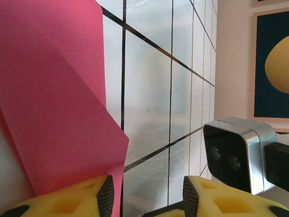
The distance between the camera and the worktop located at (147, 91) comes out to 0.17 m.
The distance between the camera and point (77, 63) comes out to 0.10 m.
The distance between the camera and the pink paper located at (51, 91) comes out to 0.08 m.
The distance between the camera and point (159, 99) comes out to 0.20 m.
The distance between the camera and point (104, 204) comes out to 0.08 m.
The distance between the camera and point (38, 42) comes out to 0.08 m.
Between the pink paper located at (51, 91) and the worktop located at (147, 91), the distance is 0.10 m.
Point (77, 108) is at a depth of 0.10 m.
